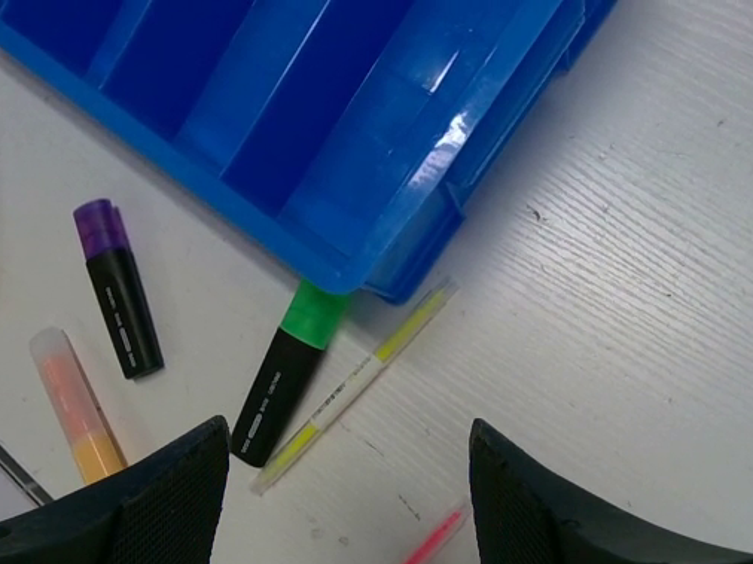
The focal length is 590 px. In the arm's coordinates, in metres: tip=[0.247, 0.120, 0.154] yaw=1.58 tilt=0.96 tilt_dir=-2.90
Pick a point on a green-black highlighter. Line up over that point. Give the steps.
Green-black highlighter: at (314, 316)
Going straight down, the gripper lands at: (449, 412)
Error right in the picture ≈ -0.066 m
Error up in the picture ≈ 0.047 m
Picture right, in the arm's axes = (cos(yaw), sin(yaw)) = (cos(1.58), sin(1.58)) = (-0.009, 1.000)
Picture up, in the arm's axes = (-sin(yaw), cos(yaw)) = (-1.000, -0.009)
Move = error right · picture right + error up · picture up = -0.066 · (-0.009, 1.000) + 0.047 · (-1.000, -0.009) = (-0.046, -0.066) m
Target = tip + move = (0.247, 0.120) + (-0.046, -0.066) = (0.201, 0.054) m
Length of the move = √((-0.046)² + (-0.066)²) = 0.080 m
Lined up already (within 0.02 m)? 0.080 ≥ 0.02, so no
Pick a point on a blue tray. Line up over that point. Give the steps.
Blue tray: at (337, 125)
Going straight down, the gripper lands at: (449, 412)
Error right in the picture ≈ -0.057 m
Error up in the picture ≈ 0.145 m
Picture right, in the arm's axes = (cos(yaw), sin(yaw)) = (cos(1.58), sin(1.58)) = (-0.009, 1.000)
Picture up, in the arm's axes = (-sin(yaw), cos(yaw)) = (-1.000, -0.009)
Move = error right · picture right + error up · picture up = -0.057 · (-0.009, 1.000) + 0.145 · (-1.000, -0.009) = (-0.144, -0.058) m
Target = tip + move = (0.247, 0.120) + (-0.144, -0.058) = (0.103, 0.062) m
Length of the move = √((-0.144)² + (-0.058)²) = 0.155 m
Lined up already (within 0.02 m)? 0.155 ≥ 0.02, so no
